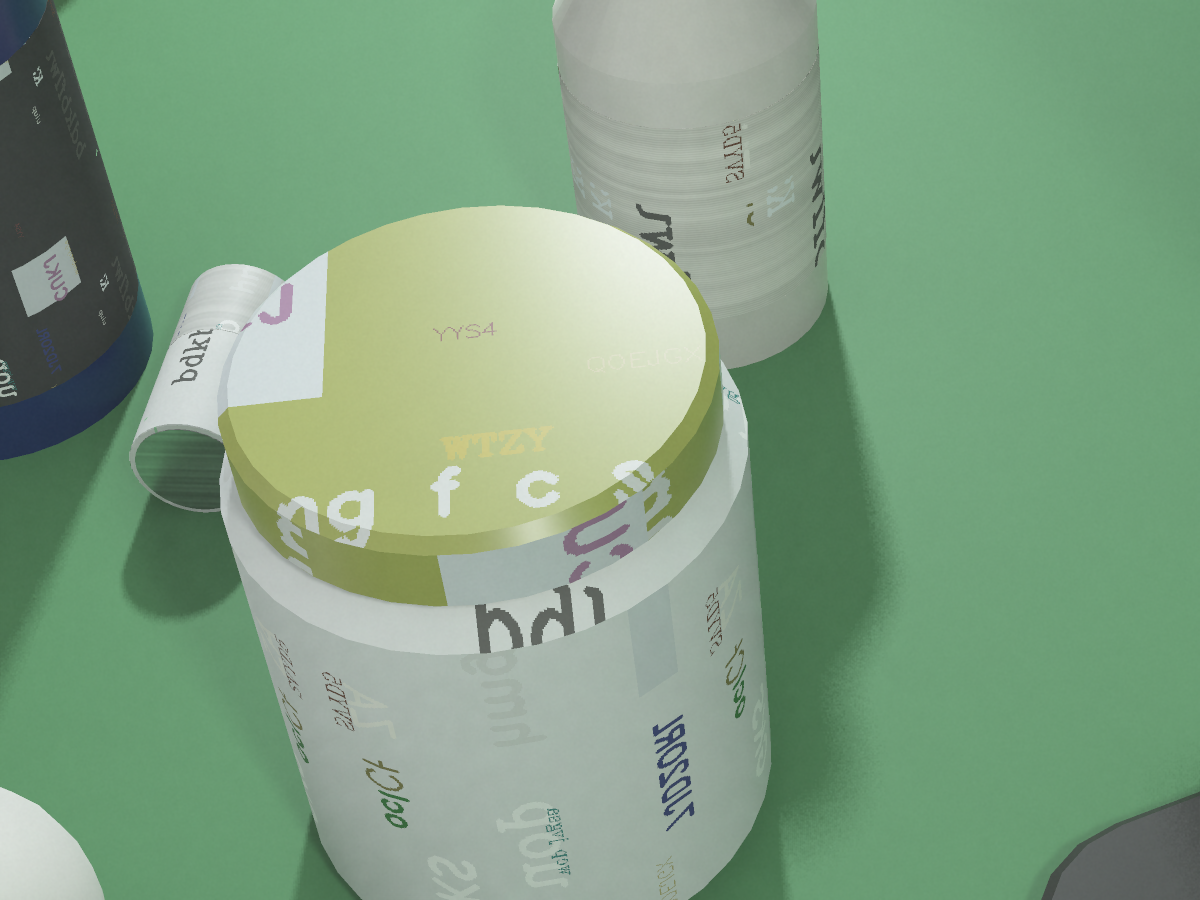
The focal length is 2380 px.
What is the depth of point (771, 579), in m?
0.47
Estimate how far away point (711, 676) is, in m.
0.38
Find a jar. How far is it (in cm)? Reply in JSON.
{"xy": [503, 559], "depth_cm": 34.3}
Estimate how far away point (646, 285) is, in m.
0.38
